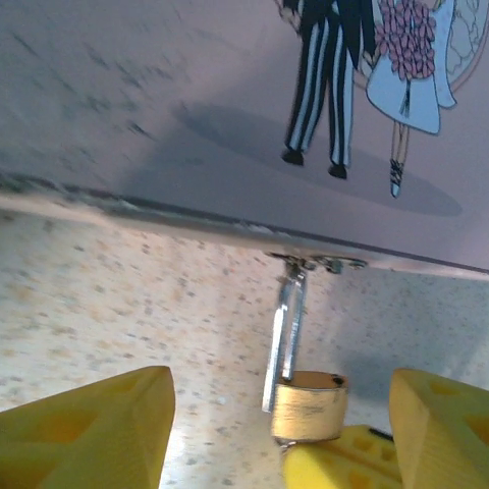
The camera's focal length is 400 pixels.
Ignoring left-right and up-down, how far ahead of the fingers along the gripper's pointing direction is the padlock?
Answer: 1.7 inches.
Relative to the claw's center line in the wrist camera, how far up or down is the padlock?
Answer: 2.2 inches down.
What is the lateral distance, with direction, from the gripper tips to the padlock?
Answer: 0.4 inches to the right.
